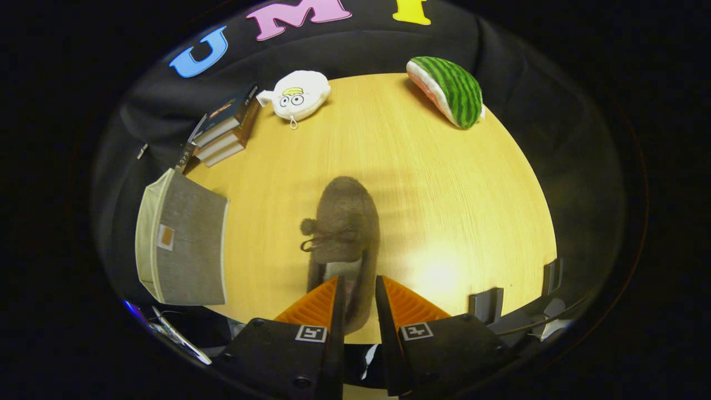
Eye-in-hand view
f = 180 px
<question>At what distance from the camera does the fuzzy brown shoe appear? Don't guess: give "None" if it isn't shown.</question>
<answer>20.1 cm</answer>
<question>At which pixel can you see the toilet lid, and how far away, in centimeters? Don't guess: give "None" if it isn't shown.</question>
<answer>None</answer>
